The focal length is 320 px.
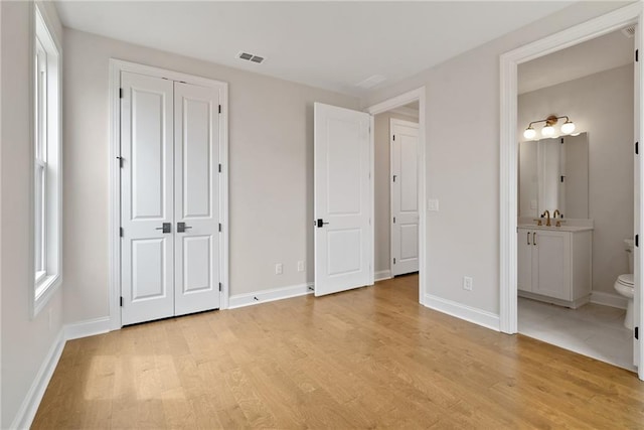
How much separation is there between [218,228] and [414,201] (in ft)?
10.7

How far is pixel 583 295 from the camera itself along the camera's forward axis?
3588 millimetres

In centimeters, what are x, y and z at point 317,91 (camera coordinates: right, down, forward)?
(-6, -165, 423)

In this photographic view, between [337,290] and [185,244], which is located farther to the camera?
[337,290]

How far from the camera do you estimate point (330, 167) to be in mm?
4125

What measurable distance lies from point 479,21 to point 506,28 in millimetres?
307

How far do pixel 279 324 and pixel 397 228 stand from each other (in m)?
2.72

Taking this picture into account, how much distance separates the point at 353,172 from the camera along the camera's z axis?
4.34 metres

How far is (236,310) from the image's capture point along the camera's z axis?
3.51m

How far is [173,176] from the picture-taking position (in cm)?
324

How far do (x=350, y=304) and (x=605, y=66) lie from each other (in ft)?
12.8

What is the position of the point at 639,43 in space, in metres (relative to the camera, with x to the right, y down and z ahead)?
(2.15, -1.16, 2.15)

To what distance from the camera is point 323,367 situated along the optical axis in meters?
2.29

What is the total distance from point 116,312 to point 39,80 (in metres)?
2.03

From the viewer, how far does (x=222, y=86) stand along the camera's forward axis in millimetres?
3523

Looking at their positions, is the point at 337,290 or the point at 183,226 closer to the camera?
the point at 183,226

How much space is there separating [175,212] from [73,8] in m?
1.83

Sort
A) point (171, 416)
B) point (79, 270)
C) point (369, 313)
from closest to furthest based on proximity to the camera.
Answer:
point (171, 416), point (79, 270), point (369, 313)

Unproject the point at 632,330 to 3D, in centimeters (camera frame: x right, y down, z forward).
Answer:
(277, 103, 284)

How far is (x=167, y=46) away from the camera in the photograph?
3.13 meters

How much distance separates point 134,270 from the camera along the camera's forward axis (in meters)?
3.07

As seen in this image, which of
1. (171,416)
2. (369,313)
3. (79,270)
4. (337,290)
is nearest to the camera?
(171,416)
